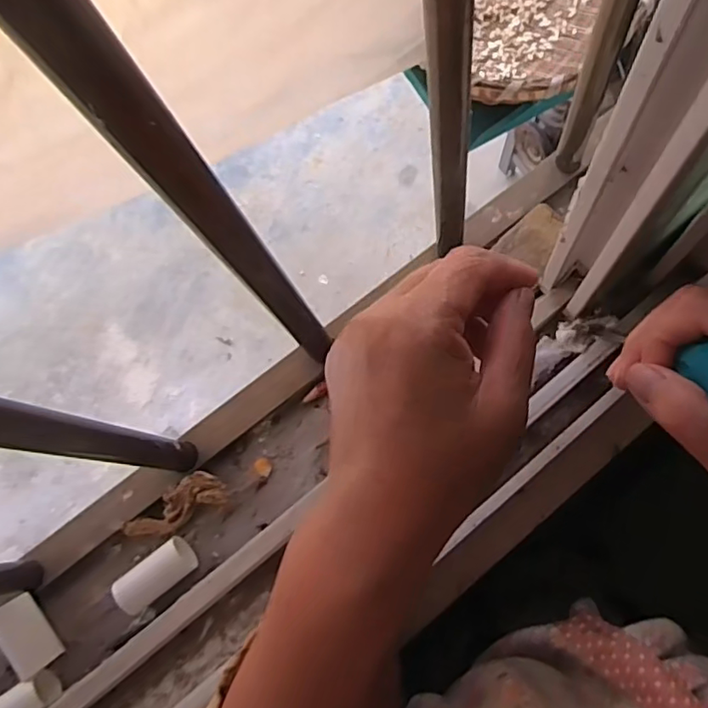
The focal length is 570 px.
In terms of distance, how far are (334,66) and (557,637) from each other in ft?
2.108

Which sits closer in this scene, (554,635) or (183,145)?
(183,145)

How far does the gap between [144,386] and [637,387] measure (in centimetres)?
143.2

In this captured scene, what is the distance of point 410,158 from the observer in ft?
4.963

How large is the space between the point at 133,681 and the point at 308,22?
0.579m

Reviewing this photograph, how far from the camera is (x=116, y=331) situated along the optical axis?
152.8 centimetres

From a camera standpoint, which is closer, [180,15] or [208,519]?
[208,519]

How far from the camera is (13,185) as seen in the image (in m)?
0.479

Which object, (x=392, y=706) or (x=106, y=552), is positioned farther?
(x=106, y=552)

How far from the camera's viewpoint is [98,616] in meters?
0.386

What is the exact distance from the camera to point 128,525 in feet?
1.269

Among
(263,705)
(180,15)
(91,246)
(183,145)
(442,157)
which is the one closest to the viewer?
(183,145)

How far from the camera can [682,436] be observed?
205 mm

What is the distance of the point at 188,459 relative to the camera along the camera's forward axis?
0.391 meters

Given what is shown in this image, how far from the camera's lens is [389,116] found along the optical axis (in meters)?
1.554

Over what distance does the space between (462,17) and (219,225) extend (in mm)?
118

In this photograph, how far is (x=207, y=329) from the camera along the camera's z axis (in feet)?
5.407

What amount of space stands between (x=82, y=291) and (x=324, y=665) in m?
1.600

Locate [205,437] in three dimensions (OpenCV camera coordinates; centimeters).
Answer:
(-9.4, 5.4, 39.6)

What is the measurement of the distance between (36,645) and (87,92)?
34.4cm

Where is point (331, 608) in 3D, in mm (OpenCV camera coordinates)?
(-7, 94, 219)

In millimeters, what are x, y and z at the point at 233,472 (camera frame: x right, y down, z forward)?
(-76, 78, 399)

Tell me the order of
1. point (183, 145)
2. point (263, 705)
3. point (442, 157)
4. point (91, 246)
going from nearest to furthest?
1. point (183, 145)
2. point (263, 705)
3. point (442, 157)
4. point (91, 246)
